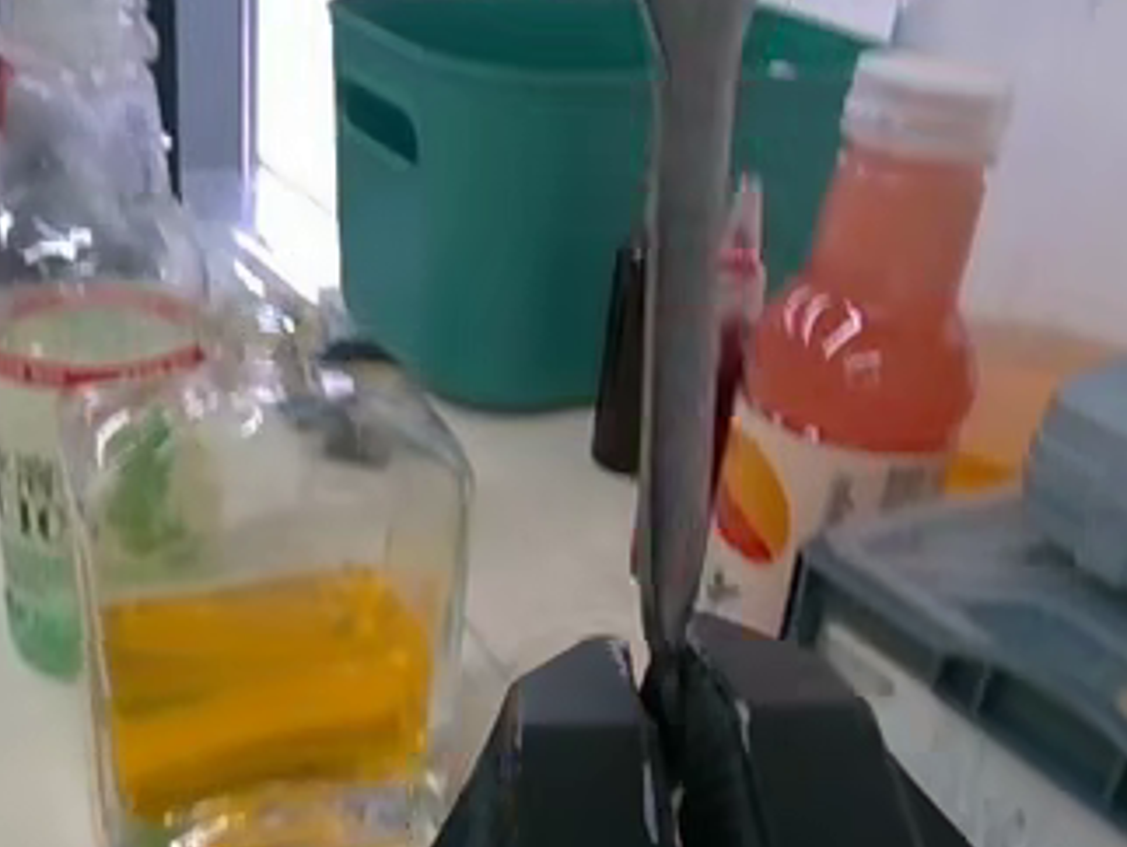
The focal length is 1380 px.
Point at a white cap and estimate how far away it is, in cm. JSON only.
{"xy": [943, 110], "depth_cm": 33.4}
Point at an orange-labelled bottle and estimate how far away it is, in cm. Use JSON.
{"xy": [855, 372], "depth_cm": 35.7}
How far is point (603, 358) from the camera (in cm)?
56.2
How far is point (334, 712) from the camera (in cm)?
33.8
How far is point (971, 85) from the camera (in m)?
0.335
